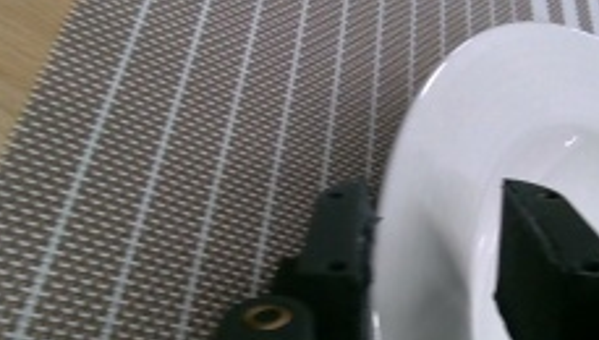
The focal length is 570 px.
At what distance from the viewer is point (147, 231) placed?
117 mm

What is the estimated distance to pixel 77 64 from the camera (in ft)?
0.414

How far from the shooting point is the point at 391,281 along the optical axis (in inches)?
3.41

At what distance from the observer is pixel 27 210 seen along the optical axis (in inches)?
4.29

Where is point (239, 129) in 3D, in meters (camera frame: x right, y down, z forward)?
(-0.013, -0.009, 0.137)

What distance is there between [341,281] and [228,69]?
0.267 feet

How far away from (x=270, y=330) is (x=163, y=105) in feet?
0.249

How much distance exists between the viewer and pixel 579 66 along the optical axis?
0.171 m

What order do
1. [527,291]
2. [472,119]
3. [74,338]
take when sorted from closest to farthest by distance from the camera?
[527,291] → [74,338] → [472,119]

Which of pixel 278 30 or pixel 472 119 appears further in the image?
pixel 278 30

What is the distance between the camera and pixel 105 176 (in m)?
0.118

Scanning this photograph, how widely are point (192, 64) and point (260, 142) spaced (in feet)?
0.078

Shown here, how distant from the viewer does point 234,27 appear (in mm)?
150

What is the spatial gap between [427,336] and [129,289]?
5.6 cm

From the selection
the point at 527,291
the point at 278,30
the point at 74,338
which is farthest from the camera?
the point at 278,30

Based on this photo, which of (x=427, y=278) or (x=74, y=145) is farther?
(x=74, y=145)

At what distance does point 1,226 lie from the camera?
0.348 feet

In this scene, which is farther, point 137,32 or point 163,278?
point 137,32

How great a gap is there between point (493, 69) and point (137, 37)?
86 mm

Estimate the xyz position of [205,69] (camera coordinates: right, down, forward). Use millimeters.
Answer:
(-21, -24, 140)

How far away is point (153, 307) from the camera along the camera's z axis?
111mm

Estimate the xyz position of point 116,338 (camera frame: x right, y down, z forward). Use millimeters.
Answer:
(-32, 30, 106)
